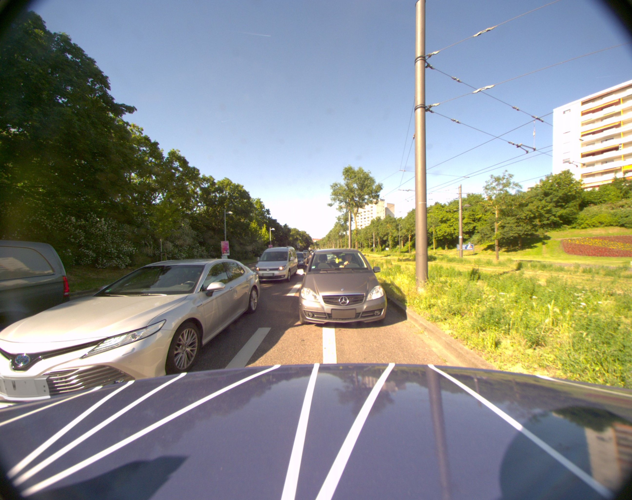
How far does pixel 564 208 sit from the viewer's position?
35470 millimetres

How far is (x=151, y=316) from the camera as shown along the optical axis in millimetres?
2807

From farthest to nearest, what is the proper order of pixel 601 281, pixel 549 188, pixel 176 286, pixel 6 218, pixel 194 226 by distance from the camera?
pixel 549 188 > pixel 194 226 > pixel 6 218 > pixel 601 281 > pixel 176 286

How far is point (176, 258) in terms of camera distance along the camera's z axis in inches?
781

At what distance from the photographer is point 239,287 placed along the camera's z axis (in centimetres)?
496

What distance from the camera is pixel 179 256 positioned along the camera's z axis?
785 inches

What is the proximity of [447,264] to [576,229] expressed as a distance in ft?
110

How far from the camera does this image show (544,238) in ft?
116

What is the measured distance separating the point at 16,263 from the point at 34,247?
1316cm

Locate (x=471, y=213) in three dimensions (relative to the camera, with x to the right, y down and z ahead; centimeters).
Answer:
(3226, -812, 4630)

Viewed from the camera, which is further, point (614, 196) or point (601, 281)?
point (614, 196)

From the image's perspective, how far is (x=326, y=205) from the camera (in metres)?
21.2

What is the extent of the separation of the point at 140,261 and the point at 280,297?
14872mm

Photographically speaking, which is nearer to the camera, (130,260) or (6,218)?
(6,218)

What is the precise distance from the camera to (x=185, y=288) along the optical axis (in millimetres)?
4651

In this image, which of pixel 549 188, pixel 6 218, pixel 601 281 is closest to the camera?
pixel 601 281

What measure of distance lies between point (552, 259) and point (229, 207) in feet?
143

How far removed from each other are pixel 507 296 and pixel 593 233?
1756 inches

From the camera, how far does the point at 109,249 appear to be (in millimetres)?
14577

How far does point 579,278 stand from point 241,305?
52.4 ft

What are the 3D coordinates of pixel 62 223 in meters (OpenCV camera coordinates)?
(-14.71, -1.64, 12.80)

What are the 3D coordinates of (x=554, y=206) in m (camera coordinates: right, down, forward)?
(39.33, -7.61, 36.74)

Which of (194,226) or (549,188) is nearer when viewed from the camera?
(194,226)
